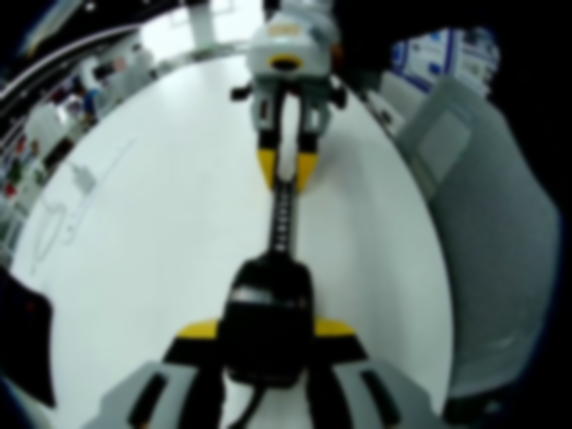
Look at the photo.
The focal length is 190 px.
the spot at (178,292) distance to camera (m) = 0.154
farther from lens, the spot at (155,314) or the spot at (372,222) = spot at (372,222)
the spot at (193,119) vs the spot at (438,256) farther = spot at (193,119)
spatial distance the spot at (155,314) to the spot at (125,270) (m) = 0.072
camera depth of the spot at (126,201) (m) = 0.221
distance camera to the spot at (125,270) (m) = 0.160
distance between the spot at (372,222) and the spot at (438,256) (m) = 0.103
